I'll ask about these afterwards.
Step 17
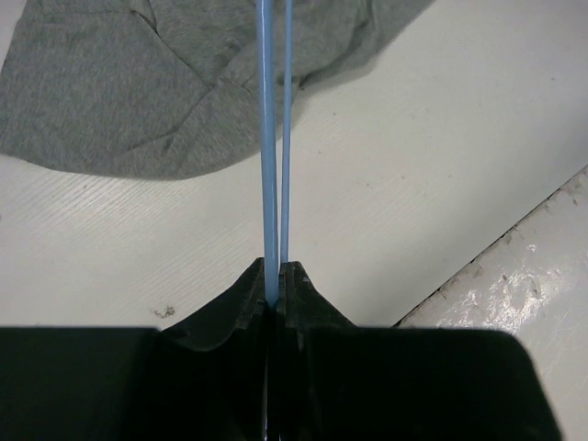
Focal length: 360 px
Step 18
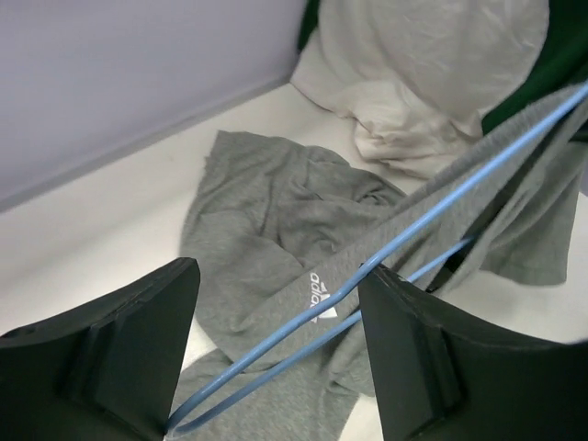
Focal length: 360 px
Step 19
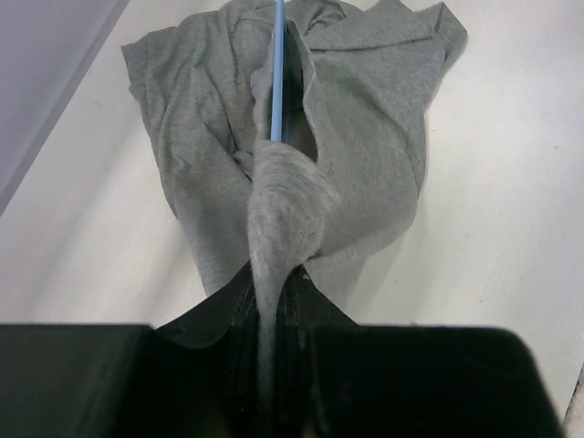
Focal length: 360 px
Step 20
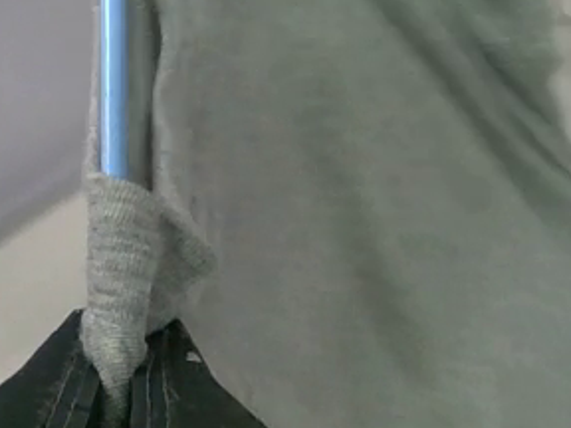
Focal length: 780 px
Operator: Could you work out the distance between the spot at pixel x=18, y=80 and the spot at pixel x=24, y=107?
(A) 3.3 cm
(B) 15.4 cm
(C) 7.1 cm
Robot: (A) 3.3 cm
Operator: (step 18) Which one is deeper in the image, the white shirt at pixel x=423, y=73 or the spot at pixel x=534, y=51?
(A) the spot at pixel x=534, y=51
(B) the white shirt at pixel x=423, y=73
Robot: (B) the white shirt at pixel x=423, y=73
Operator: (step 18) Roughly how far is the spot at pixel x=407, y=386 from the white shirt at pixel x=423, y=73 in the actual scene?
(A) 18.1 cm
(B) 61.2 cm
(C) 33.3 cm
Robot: (B) 61.2 cm
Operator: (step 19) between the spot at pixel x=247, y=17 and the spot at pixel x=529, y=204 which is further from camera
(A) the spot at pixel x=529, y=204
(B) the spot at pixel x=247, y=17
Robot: (B) the spot at pixel x=247, y=17
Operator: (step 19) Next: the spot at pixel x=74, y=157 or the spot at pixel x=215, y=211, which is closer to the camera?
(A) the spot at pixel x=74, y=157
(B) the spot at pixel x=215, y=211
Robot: (B) the spot at pixel x=215, y=211
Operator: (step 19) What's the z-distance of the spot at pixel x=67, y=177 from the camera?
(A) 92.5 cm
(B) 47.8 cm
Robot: (B) 47.8 cm
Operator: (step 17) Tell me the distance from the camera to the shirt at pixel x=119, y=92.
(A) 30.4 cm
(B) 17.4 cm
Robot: (A) 30.4 cm
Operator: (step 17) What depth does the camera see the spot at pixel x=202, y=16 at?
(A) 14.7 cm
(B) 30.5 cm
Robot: (B) 30.5 cm
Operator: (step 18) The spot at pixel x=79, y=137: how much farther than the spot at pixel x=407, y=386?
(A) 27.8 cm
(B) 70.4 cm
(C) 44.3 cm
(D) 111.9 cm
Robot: (C) 44.3 cm
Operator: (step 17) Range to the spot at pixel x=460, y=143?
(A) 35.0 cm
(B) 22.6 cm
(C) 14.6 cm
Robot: (A) 35.0 cm
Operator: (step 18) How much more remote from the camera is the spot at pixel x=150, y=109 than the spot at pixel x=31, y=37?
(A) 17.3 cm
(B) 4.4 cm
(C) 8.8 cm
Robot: (A) 17.3 cm
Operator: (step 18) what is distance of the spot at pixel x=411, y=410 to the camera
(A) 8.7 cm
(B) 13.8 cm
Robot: (A) 8.7 cm
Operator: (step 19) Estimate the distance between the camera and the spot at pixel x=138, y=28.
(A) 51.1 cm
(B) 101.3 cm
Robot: (A) 51.1 cm
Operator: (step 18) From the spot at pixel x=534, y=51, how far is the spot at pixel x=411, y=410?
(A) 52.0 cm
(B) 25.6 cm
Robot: (A) 52.0 cm
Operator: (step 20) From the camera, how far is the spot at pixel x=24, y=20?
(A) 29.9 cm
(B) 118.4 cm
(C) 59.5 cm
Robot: (C) 59.5 cm
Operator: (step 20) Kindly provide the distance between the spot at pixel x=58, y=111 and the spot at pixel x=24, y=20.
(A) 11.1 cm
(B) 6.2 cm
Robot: (A) 11.1 cm
